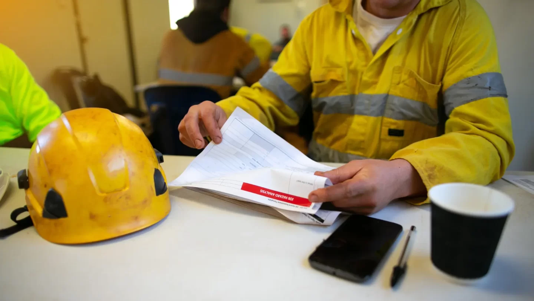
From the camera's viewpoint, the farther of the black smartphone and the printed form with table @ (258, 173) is the printed form with table.
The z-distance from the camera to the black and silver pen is 43.5 centimetres.
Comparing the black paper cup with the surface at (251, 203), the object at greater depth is the surface at (251, 203).
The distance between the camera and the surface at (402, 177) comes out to 53.7 centimetres.
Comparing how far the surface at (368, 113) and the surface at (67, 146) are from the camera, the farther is the surface at (368, 113).
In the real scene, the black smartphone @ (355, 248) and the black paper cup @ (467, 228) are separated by 11.7 centimetres, point to point.
